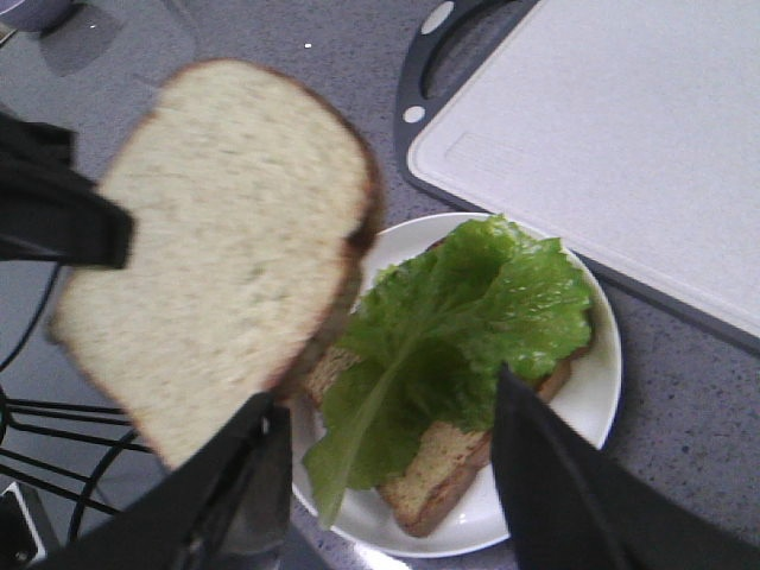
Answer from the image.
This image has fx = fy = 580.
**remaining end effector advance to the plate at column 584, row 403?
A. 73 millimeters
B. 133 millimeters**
B

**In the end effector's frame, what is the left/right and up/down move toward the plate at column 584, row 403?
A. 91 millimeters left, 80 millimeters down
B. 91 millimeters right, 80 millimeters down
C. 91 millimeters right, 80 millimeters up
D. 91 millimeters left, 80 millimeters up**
B

